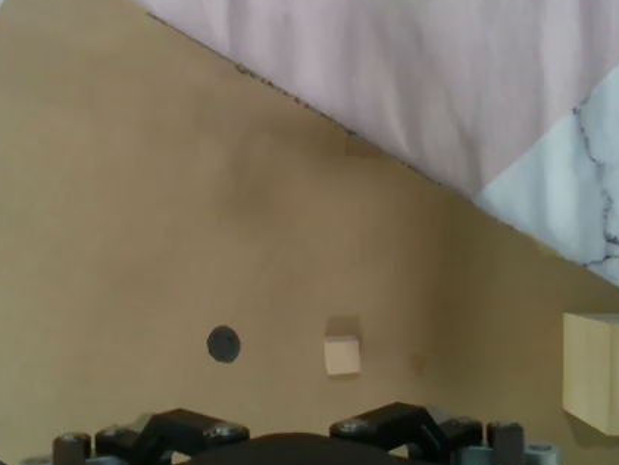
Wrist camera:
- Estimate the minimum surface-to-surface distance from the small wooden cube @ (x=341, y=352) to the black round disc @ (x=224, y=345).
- 5.4 centimetres.
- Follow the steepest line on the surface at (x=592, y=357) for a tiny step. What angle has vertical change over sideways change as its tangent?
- 88°.
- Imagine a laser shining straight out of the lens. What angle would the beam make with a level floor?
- 88°.
